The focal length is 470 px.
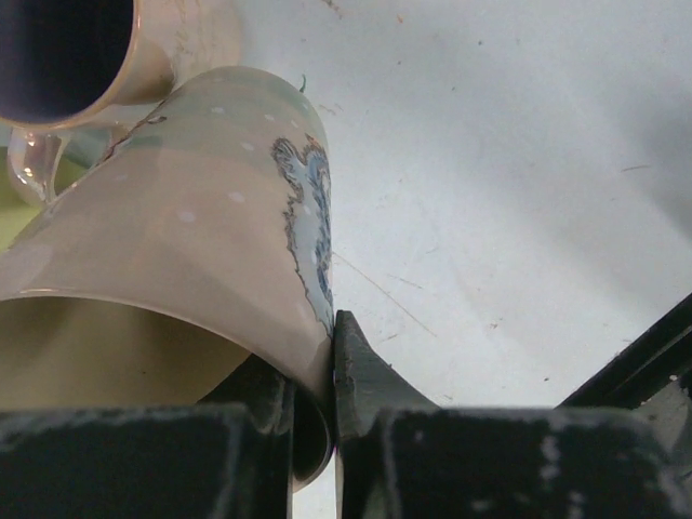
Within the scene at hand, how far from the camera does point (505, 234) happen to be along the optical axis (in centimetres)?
27.5

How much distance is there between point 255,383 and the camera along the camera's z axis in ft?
0.28

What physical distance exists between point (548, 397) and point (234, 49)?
28.7 cm

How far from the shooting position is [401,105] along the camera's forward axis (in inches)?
10.08

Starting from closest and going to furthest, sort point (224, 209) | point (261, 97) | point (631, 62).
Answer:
point (224, 209)
point (261, 97)
point (631, 62)

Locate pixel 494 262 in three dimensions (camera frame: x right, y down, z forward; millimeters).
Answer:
(89, 2, 281)

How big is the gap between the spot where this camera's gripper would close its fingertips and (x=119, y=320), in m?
0.07

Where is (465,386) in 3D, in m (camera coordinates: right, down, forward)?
(0.079, 0.084, 0.309)

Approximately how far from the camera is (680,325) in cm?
29.2

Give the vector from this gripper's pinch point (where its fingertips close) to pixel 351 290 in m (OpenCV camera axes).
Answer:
(0.011, 0.001, 0.144)

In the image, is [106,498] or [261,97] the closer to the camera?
[106,498]

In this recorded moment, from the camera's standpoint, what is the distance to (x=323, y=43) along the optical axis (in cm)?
24.9

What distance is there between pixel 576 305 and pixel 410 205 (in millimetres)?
119

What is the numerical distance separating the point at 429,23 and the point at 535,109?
7.3 cm

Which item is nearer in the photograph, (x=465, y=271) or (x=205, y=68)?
(x=205, y=68)

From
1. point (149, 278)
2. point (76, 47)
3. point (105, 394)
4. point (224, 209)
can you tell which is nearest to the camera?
point (149, 278)

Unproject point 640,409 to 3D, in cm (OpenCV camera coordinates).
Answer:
(18.9, 9.6, 30.2)

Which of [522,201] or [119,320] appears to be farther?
[522,201]

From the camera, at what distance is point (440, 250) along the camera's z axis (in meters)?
0.28

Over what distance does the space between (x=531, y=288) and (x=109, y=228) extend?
252 millimetres

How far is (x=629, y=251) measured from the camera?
0.27 meters

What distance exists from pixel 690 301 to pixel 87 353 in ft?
1.05

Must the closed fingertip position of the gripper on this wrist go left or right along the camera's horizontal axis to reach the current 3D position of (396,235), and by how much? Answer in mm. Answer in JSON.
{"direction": "right", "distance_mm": 37}

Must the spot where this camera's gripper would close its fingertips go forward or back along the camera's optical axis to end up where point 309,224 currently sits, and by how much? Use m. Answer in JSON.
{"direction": "back", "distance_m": 0.021}

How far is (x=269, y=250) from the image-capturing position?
0.344 feet

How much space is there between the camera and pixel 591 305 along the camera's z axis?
28.5 centimetres

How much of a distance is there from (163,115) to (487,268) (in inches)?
8.16
